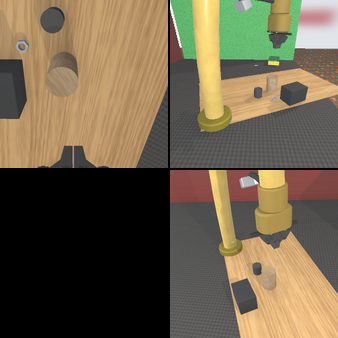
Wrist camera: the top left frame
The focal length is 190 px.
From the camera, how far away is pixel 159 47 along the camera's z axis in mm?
284

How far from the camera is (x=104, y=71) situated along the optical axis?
295 mm

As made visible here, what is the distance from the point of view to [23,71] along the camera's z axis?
0.925 ft

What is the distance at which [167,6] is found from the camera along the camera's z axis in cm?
25.9

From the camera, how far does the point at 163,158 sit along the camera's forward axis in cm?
38.9

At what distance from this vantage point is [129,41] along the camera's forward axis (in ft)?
0.909

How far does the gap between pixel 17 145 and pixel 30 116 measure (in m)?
0.075

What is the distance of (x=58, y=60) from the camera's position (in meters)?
0.243

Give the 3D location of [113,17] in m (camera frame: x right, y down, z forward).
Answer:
(0.040, -0.092, 0.260)

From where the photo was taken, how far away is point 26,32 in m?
0.261

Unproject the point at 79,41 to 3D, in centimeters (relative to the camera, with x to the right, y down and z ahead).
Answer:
(-0.7, -6.2, 27.2)

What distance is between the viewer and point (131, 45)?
279mm

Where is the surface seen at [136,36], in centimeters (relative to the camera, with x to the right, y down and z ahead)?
(7.6, -6.8, 27.4)
